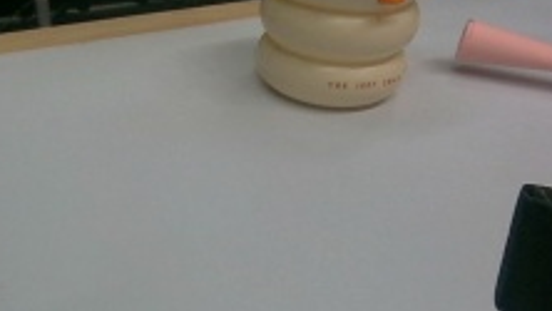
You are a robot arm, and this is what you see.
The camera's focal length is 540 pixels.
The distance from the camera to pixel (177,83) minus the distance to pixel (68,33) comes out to -4.3 inches.
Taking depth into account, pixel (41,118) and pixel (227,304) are 7.3 inches apart.
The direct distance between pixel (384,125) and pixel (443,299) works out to 5.8 inches.
